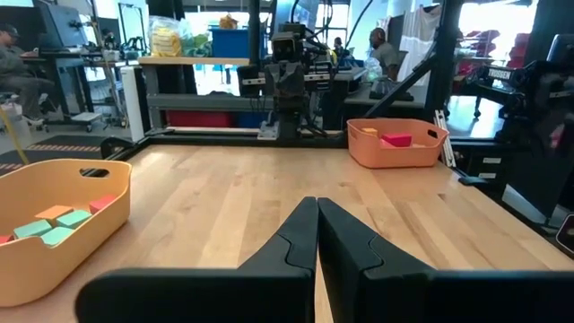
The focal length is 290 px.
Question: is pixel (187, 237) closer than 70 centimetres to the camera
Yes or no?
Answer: yes

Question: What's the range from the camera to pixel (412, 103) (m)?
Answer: roughly 0.891 metres

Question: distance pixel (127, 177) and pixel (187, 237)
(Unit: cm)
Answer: roughly 11.9 centimetres

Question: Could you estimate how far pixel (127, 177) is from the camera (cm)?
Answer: roughly 40.1 centimetres

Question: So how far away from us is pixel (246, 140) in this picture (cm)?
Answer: roughly 76.0 centimetres

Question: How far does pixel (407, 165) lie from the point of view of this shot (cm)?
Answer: roughly 63.2 centimetres

